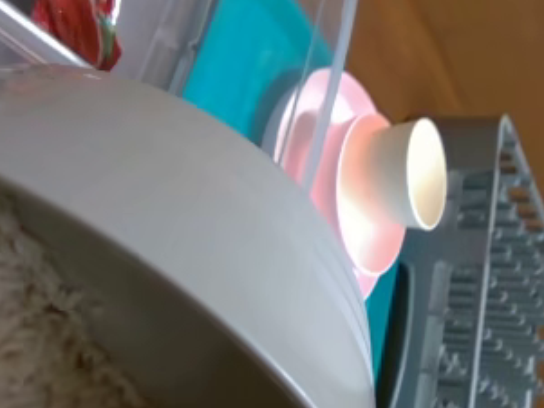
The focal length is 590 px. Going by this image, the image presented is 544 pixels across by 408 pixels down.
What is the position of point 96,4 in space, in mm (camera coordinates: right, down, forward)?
(-69, -80, 256)

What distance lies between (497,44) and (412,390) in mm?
412

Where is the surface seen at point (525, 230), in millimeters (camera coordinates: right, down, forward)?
(354, 36, 779)

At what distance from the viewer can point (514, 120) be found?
776mm

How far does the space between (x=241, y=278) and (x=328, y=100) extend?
0.207m

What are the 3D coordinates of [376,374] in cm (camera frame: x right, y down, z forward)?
(9.4, 15.4, 51.4)

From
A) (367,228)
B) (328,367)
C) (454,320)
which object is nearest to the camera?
(328,367)

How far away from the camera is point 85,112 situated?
0.088 meters

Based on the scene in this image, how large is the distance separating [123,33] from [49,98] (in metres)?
0.237

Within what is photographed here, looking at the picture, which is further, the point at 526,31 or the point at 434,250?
the point at 526,31

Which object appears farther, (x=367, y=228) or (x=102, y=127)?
(x=367, y=228)

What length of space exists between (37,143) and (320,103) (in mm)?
208

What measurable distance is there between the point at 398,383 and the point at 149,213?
1.559ft

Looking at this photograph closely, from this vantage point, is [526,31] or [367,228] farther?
[526,31]

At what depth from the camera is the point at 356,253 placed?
0.408 m

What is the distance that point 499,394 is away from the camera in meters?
0.757

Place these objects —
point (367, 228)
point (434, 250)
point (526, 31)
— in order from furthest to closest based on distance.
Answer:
point (526, 31) > point (434, 250) > point (367, 228)

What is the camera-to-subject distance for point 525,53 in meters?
0.658

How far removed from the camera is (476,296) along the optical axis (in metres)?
0.506

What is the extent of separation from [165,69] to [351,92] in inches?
7.47

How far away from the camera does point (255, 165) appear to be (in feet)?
0.337

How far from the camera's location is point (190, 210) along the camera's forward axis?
80 mm

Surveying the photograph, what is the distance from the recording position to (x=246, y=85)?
0.392 m
